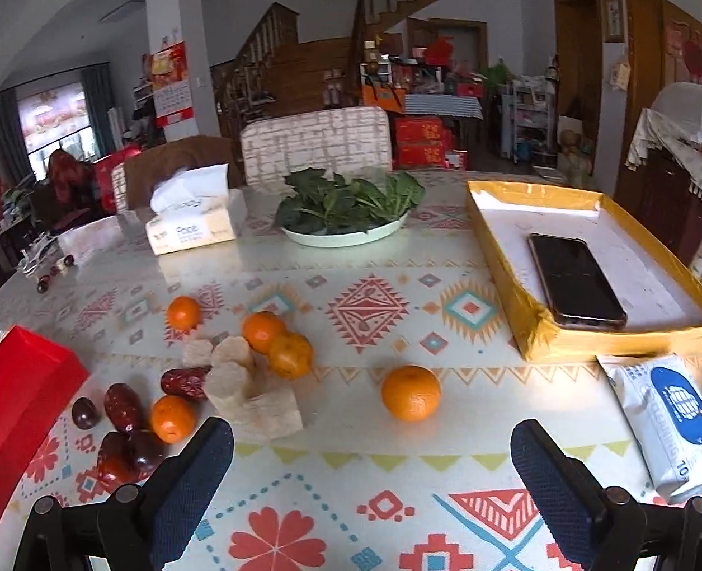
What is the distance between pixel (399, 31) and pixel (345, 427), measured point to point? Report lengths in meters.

4.758 m

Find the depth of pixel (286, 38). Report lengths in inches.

154.1 in

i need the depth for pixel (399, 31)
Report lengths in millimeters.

3501 mm

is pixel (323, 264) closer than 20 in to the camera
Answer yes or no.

yes

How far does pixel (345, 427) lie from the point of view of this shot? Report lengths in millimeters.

204 mm

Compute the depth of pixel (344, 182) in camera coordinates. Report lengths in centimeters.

44.1 cm

